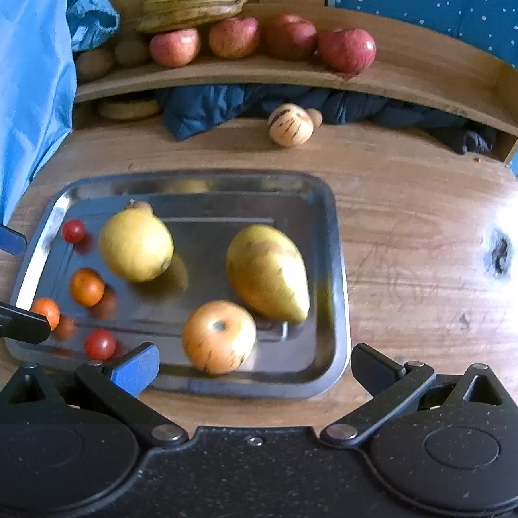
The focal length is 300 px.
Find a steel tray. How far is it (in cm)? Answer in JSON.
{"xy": [335, 223], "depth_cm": 24.6}
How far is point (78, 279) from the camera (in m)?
0.215
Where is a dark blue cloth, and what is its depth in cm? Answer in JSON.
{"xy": [212, 106], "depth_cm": 31.5}
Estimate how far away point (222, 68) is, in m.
0.297
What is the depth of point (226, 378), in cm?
19.5
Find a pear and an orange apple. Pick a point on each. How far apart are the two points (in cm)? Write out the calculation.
Pear: at (267, 273), depth: about 19.0 cm
Orange apple: at (218, 337), depth: about 17.9 cm
Difference in the image plane: about 4.9 cm
Depth difference = 19.0 - 17.9 = 1.1 cm
Straight-line distance = sqrt(difference in the image plane^2 + depth difference^2) = sqrt(4.9^2 + 1.1^2) = 5.0 cm
